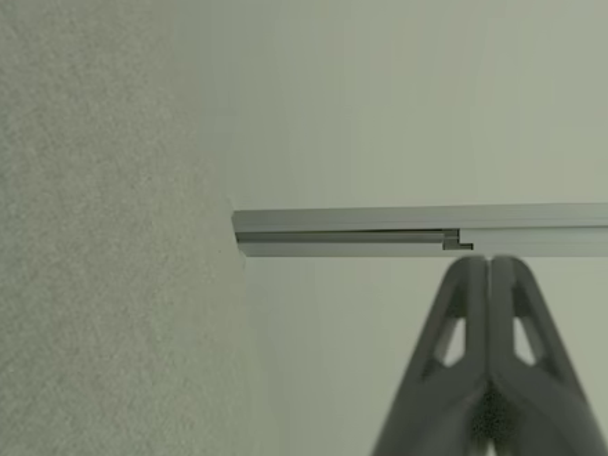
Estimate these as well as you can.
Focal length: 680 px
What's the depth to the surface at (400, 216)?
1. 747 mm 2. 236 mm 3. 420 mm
1
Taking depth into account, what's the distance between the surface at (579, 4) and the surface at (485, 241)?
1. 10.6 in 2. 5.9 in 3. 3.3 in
1
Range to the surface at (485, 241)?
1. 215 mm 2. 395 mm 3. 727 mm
3
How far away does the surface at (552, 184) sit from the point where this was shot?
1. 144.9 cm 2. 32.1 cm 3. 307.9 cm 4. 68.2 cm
4
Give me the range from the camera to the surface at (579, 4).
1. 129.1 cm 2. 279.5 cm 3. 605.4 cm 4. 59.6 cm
4
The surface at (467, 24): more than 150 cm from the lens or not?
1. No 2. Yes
1
